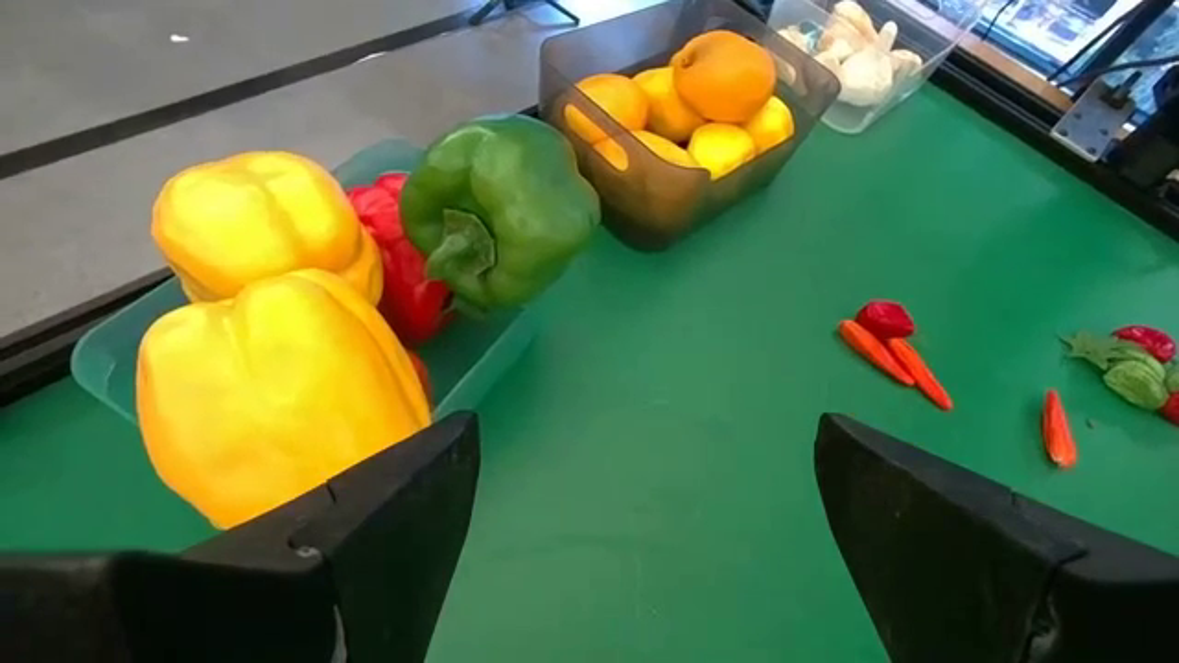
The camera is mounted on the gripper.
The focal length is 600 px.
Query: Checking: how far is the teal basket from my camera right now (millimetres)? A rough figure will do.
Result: 221 mm
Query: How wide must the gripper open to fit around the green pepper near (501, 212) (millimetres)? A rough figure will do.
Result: 73 mm
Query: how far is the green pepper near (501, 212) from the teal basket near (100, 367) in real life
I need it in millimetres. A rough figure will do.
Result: 161 mm
